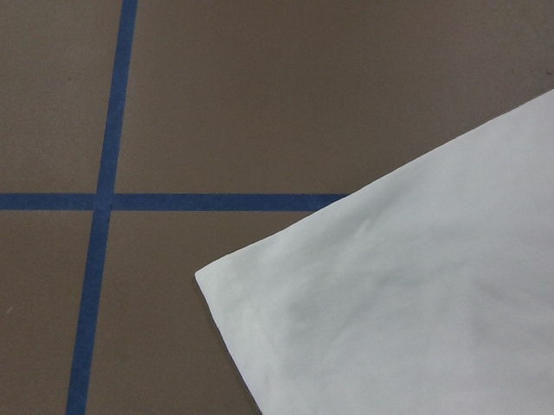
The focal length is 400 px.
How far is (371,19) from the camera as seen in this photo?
0.249 metres

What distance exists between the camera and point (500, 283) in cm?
20.4

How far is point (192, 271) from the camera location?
21.2cm

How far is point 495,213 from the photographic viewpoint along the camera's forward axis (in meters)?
0.213

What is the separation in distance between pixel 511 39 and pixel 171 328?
0.844 ft

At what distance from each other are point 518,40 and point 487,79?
3.5 centimetres

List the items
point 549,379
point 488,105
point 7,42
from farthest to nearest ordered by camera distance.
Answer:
1. point 7,42
2. point 488,105
3. point 549,379

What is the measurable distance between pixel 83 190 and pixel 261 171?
0.330ft

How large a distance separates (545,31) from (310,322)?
0.224 m

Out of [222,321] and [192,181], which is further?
[192,181]

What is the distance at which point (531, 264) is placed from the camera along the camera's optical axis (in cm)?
20.6

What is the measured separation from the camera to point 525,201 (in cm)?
21.5

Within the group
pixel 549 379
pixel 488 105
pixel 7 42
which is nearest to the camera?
pixel 549 379

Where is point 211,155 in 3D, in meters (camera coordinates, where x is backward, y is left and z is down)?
(-0.229, 0.037, -0.031)

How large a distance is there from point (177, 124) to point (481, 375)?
20.8cm

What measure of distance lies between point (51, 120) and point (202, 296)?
5.51 inches

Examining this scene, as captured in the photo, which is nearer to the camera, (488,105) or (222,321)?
(222,321)

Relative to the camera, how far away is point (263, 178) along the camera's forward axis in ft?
0.736

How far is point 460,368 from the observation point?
0.636 feet

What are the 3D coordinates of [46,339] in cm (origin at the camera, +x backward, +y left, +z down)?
(-20.5, 11.8, 6.6)

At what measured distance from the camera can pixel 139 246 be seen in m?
0.216

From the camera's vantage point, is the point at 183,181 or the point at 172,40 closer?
the point at 183,181

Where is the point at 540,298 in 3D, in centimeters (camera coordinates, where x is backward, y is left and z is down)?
(-20.1, -13.2, 4.5)
